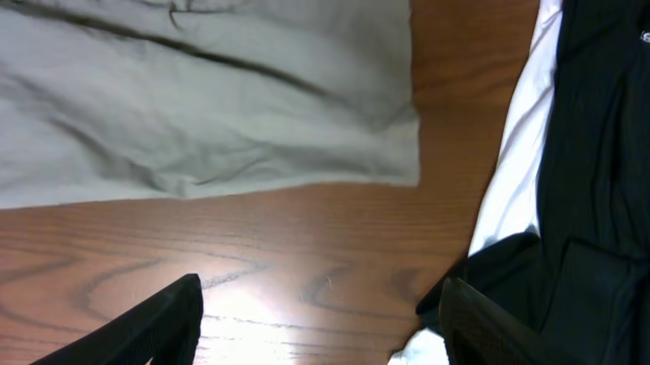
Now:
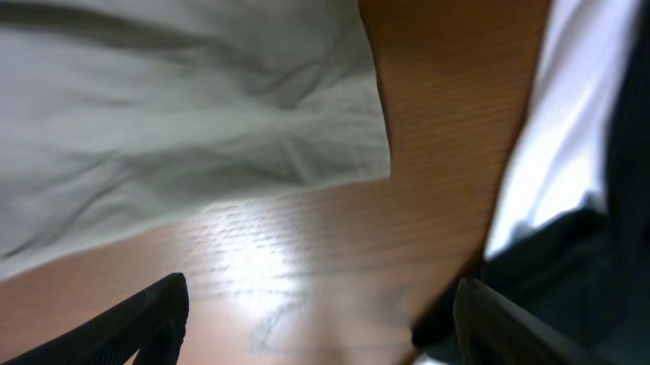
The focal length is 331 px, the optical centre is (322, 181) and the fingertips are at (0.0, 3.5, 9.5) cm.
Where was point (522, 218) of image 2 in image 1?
[491, 233]
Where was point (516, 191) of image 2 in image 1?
[488, 214]
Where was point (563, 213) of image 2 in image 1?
[515, 234]
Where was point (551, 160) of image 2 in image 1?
[508, 200]
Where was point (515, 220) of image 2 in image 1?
[487, 233]
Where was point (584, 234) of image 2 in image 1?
[527, 247]
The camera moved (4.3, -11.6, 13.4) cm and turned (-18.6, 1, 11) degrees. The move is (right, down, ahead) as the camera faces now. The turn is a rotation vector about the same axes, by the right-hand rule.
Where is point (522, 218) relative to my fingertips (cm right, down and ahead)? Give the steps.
Same point in image 1: (491, 233)
Lens distortion: small
Corrected for the turn = (491, 233) rotated by (18.6, -1, -11) degrees = (483, 92)
Disparity in y = 92 - 218 = -126 px
Pixels from centre = 92 - 181 = -89 px
Depth = (focal length × move down - pixels from centre × move ahead) / disparity = (331 × (-11.6) - (-89) × 13.4) / (-126) = (-3839.6 - (-1192.6)) / (-126) = -2647 / (-126) = 21.0 cm
Right of the camera ≈ 12.9 cm
Down from the camera ≈ 2.4 cm
Offset = (right, down, depth) - fingertips = (12.9, 2.4, 21.0) - (0.0, 3.5, 9.5) = (12.9, -1.1, 11.5) cm
Between the fingers? no
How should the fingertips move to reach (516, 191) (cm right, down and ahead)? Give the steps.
Same point in image 1: (488, 214)
Lens distortion: small
Corrected for the turn = (488, 214) rotated by (18.6, -1, -11) degrees = (480, 73)
Disparity in y = 73 - 191 = -118 px
Pixels from centre = 73 - 181 = -108 px
Depth = (focal length × move down - pixels from centre × move ahead) / disparity = (331 × (-11.6) - (-108) × 13.4) / (-118) = (-3839.6 - (-1447.2)) / (-118) = -2392.4 / (-118) = 20.3 cm
Right of the camera = (x - centre x) × depth / focal length = (516 - 322) × 20.3 / 331 = 11.9 cm
Down from the camera = (y - centre y) × depth / focal length = (191 - 181) × 20.3 / 331 = 0.6 cm
Offset = (right, down, depth) - fingertips = (11.9, 0.6, 20.3) - (0.0, 3.5, 9.5) = (11.9, -2.9, 10.8) cm
Between the fingers? no
